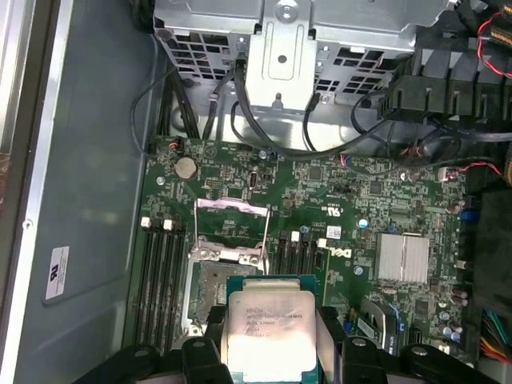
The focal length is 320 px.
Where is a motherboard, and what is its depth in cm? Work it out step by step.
Pixel: (230, 210)
Edges: (135, 243), (457, 254)
Apparent size = sqrt((457 - 135)**2 + (254 - 243)**2) = 322 px
Actual size ~ 30.1 cm
Distance = focal length * actual size / apparent size = 320 * 30.1 / 322 = 29.9 cm
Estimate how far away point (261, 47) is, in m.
0.227
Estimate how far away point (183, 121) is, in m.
0.316
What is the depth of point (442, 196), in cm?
29.7
